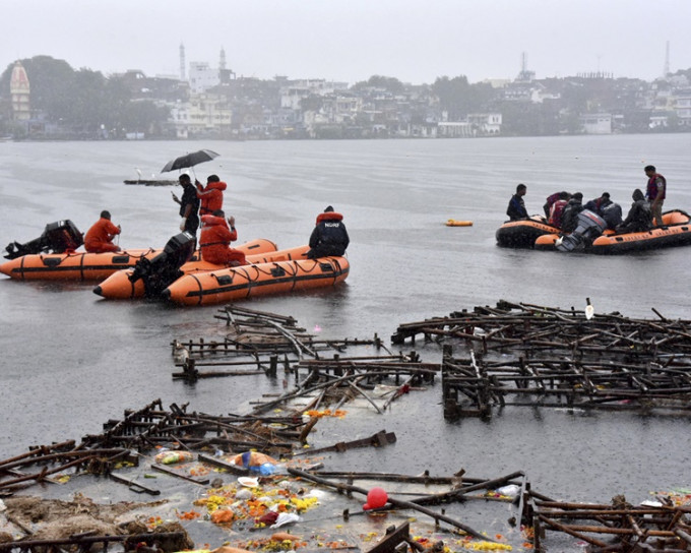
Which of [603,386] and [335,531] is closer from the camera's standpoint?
[335,531]

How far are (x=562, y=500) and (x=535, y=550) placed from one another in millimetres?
1326

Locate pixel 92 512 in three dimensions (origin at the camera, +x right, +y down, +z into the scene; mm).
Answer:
(-2227, 2084, 8625)

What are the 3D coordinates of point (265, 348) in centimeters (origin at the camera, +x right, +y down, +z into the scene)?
(-118, 106, 1451)

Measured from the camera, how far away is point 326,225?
20.8 metres

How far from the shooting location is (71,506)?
8766 mm

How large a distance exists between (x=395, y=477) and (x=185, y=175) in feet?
41.7

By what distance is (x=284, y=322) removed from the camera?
15.9 meters

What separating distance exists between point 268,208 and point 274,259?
76.5 ft

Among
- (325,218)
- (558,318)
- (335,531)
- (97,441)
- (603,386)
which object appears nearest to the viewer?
(335,531)

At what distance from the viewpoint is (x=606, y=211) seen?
27094mm

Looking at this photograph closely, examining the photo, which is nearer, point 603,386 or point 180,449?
point 180,449

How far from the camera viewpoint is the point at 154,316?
58.7ft

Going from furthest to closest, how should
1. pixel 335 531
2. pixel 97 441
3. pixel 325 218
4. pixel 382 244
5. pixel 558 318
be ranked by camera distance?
pixel 382 244 > pixel 325 218 > pixel 558 318 > pixel 97 441 > pixel 335 531

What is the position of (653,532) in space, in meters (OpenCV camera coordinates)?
(2.36, 1.96, 7.49)

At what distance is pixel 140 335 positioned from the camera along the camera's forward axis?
1636cm

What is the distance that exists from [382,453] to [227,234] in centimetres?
1015

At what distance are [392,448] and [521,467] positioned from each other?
4.64 feet

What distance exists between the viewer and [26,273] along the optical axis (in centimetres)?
2205

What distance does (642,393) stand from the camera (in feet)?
38.0

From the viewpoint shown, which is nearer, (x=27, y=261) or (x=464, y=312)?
(x=464, y=312)

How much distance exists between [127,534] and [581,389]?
6164 millimetres

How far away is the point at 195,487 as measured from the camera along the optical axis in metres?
9.25
